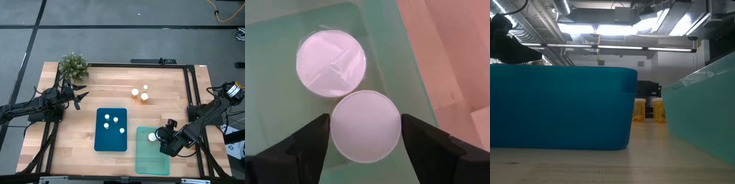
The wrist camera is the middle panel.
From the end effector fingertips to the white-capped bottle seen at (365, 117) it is 1cm.
